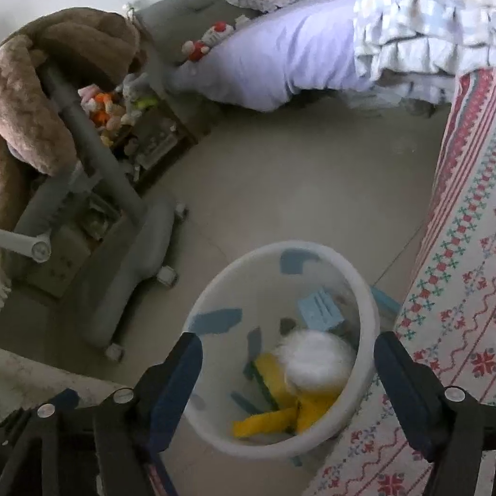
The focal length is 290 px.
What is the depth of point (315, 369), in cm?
22.7
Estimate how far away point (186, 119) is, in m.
1.386
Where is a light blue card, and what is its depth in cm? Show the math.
Pixel: (320, 309)
Edge pixels: (303, 322), (335, 303)
Size in the image = √((335 - 303)² + (322 - 303)²) = 37 px
Actual size ≈ 3.6 cm
Depth = focal length · actual size / size in the image = 290 · 3.6 / 37 = 28.2 cm
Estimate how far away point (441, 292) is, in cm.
16.5
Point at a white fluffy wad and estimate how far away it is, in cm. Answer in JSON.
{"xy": [317, 362], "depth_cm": 23.1}
